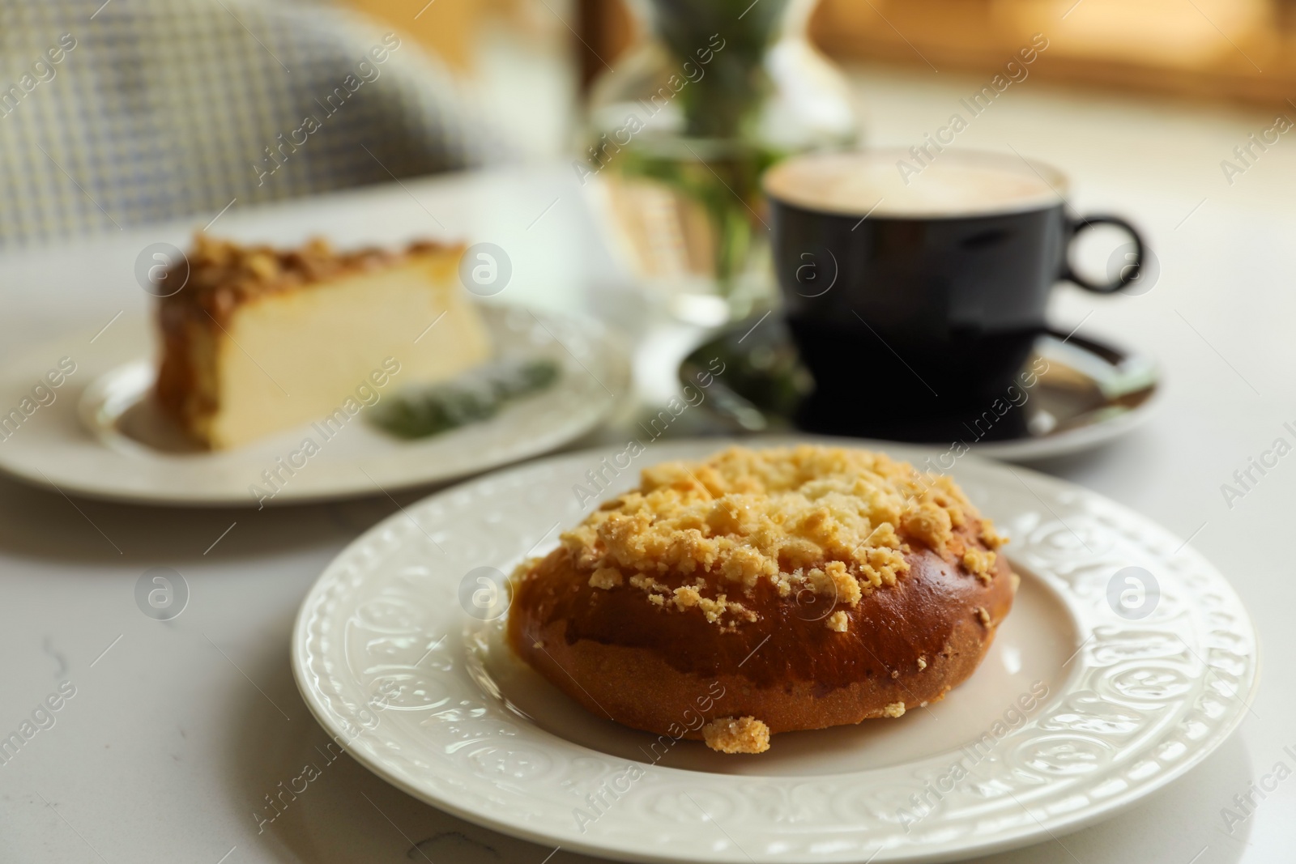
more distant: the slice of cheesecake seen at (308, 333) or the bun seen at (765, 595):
The slice of cheesecake
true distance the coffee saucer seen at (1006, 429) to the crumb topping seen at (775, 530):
0.14 m
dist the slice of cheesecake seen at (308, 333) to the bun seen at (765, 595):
0.24 m
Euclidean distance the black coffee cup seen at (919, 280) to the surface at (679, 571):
0.16 m
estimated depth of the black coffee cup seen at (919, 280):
0.54 m
